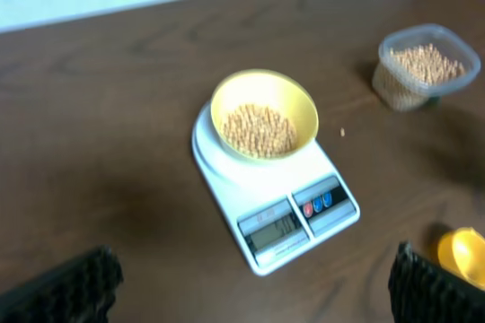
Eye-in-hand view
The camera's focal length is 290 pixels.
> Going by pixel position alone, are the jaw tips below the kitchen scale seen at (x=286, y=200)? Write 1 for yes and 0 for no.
1
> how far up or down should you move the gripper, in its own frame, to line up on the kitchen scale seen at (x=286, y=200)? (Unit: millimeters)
117 mm down
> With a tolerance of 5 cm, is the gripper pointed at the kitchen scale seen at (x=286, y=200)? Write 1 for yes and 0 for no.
0
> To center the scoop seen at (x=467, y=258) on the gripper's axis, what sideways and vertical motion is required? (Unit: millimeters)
257 mm to the right and 190 mm down
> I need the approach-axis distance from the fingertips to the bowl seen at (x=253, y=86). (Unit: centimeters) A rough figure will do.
approximately 28 cm
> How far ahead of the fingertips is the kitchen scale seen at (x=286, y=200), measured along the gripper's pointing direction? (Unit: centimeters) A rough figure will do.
approximately 21 cm
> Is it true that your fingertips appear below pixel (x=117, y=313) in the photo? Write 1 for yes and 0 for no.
0
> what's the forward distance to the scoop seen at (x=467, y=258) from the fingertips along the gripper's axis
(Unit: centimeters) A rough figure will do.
approximately 19 cm
